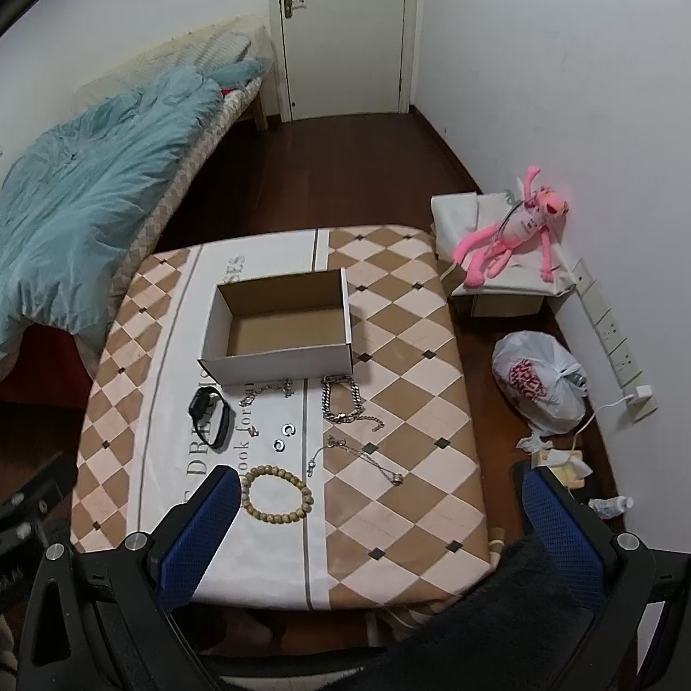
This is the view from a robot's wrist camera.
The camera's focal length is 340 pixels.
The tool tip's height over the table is 246 mm.
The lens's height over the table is 377 mm.
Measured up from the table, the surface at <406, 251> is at 0 mm.
